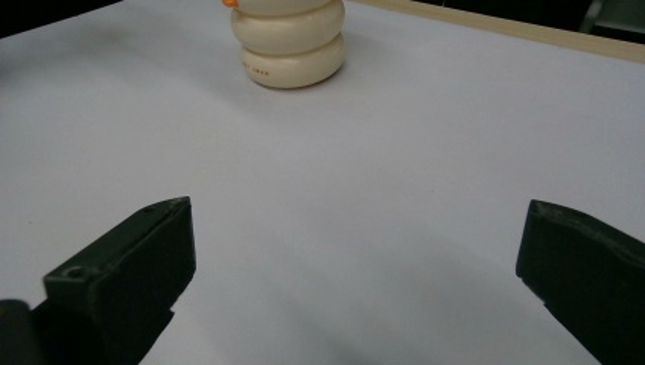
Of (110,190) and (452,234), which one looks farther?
(110,190)

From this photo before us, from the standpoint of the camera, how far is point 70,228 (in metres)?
0.217

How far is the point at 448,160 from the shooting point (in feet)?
0.754

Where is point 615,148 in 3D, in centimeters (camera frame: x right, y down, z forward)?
(20.1, -2.3, 22.5)

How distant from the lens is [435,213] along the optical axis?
0.199 meters

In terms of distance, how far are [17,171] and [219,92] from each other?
17.3 centimetres

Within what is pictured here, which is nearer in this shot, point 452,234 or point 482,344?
point 482,344

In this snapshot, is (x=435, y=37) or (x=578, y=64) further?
(x=435, y=37)

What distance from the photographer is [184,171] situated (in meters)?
0.245

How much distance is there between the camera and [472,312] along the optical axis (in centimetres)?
15.7

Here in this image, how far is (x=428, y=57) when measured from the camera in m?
0.333

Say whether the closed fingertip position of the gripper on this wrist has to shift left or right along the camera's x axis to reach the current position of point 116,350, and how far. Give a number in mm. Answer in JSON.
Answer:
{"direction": "left", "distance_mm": 46}

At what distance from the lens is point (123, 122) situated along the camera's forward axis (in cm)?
29.6

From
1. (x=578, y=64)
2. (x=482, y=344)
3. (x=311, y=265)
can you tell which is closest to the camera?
(x=482, y=344)

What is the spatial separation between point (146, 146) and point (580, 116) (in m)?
0.342

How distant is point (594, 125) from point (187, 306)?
0.301m

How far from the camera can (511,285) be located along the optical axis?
16.5cm

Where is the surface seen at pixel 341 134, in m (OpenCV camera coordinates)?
(0.015, -0.037, 0.260)

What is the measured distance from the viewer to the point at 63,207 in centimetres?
23.0

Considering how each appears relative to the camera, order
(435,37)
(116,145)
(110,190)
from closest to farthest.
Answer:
(110,190), (116,145), (435,37)

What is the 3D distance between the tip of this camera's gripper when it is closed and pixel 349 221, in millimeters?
91

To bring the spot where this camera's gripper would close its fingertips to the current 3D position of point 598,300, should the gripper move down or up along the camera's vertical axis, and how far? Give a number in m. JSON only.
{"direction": "down", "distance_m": 0.017}

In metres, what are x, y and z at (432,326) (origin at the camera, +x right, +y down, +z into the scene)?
(0.052, 0.068, 0.155)

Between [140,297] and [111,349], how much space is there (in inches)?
0.40

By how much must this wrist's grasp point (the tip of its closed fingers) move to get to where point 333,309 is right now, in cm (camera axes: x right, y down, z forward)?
(-0.3, 5.7, 5.2)

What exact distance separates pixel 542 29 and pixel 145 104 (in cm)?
45.1

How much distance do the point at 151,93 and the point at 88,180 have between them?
0.388ft
